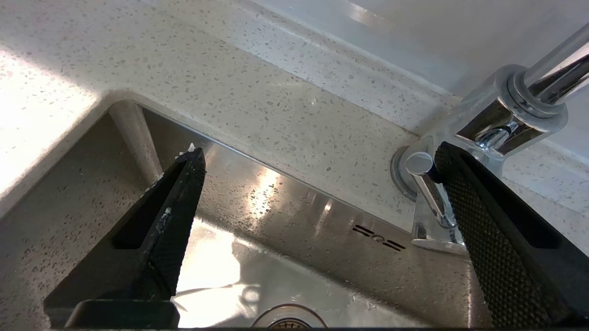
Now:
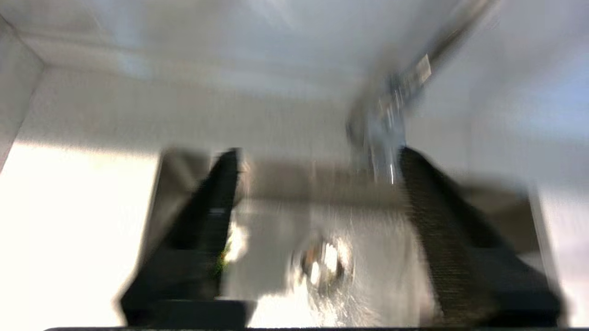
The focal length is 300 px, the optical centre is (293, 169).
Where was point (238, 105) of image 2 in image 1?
[247, 76]
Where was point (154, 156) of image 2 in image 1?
[92, 96]
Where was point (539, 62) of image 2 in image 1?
out of view
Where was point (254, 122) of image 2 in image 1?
[259, 106]
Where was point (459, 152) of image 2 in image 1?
hidden
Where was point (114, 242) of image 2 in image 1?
out of view
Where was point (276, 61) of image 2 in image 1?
[321, 24]
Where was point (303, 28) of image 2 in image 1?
out of view
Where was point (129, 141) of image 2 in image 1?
[70, 63]
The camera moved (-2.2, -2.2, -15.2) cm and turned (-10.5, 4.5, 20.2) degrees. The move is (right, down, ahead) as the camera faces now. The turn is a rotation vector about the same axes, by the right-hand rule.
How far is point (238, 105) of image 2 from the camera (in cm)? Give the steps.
Match in image 1: (247, 76)
Lens distortion: small
With the camera's turn undone = (247, 76) rotated by (10.5, -4.5, -20.2) degrees = (176, 39)
Shift in y = 39 - 105 = -66 px
Pixels from centre = 39 - 169 = -130 px
Depth = (focal length * move down - pixels from centre * move ahead) / shift = (300 * (-2.2) - (-130) * (-15.2)) / (-66) = (-660 - 1976) / (-66) = -2636 / (-66) = 39.9 cm
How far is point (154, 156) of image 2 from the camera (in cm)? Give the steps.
Match in image 1: (92, 96)
Lens distortion: small
With the camera's turn undone = (92, 96) rotated by (10.5, -4.5, -20.2) degrees = (22, 118)
Shift in x = 22 - 154 = -132 px
Pixels from centre = 22 - 293 = -271 px
Depth = (focal length * move right - pixels from centre * move ahead) / shift = (300 * (-2.2) - (-271) * (-15.2)) / (-132) = (-660 - 4119.2) / (-132) = -4779.2 / (-132) = 36.2 cm
